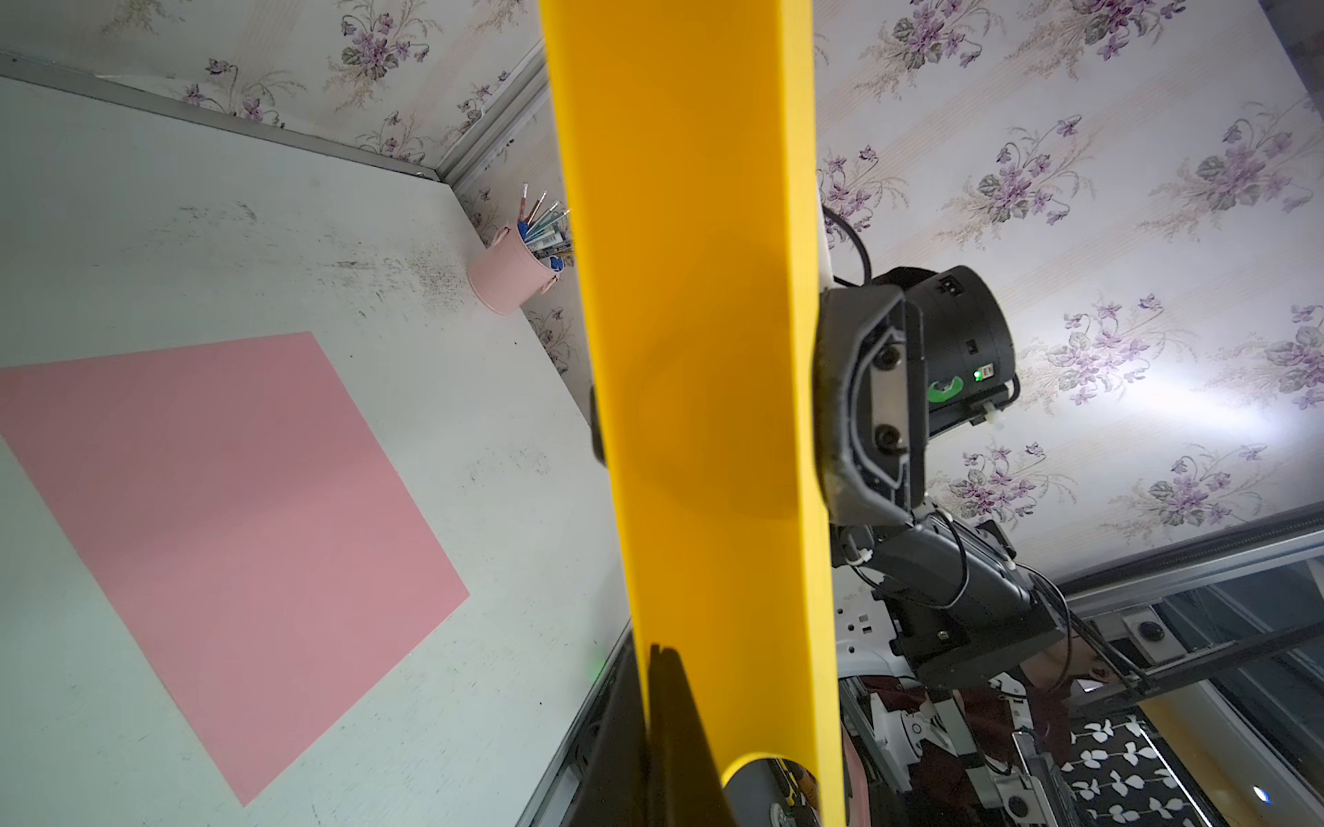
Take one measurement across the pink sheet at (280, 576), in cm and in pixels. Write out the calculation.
Actual size ≈ 29.7 cm
Edges: (135, 353), (360, 697)
Size in the image = √((360 − 135)² + (697 − 353)²) = 411 px
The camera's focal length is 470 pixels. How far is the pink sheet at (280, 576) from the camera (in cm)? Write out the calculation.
Depth = focal length × actual size / size in the image = 470 × 29.7 / 411 = 34.0 cm
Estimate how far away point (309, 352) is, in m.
0.46
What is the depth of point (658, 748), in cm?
7.0
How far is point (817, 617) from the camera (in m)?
0.10
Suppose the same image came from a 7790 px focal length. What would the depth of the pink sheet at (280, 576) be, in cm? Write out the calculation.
Depth = focal length × actual size / size in the image = 7790 × 29.7 / 411 = 562.9 cm
